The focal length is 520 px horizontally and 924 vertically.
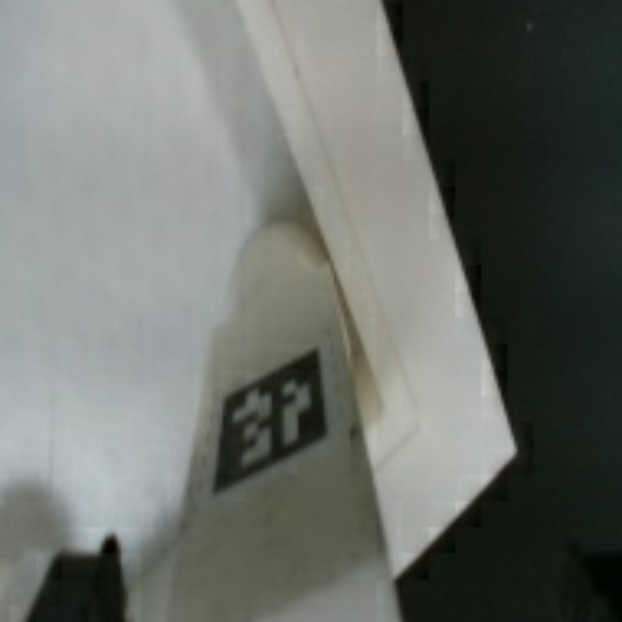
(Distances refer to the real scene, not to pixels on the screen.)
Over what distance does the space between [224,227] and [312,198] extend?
0.120 ft

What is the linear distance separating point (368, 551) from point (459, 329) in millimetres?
75

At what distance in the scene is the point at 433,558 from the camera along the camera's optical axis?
0.18m

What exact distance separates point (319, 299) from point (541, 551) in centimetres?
11.7

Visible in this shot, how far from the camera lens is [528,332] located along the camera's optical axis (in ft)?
0.55

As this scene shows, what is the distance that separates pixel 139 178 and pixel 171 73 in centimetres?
1.9

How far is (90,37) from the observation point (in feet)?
0.44

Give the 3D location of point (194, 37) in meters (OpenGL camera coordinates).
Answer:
(-0.031, 0.041, -0.138)

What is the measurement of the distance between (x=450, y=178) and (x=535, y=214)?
2.8 centimetres

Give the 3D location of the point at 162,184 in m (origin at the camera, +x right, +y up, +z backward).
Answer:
(-0.042, 0.020, -0.145)

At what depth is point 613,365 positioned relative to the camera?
0.567 ft

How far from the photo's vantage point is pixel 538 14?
0.15 metres

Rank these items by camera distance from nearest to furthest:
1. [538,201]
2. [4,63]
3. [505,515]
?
[4,63] < [538,201] < [505,515]

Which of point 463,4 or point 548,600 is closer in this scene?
point 463,4

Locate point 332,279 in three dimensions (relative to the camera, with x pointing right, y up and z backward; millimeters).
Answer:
(5, 4, -122)

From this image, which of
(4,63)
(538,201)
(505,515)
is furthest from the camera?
(505,515)

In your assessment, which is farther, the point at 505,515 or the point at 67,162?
the point at 505,515

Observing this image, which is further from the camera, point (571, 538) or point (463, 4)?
point (571, 538)

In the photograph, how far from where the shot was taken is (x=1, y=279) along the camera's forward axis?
14.6cm

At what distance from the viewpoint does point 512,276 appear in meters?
0.16

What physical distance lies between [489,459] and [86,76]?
123 millimetres

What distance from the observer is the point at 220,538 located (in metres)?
0.08

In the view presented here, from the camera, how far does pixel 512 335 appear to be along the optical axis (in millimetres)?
167
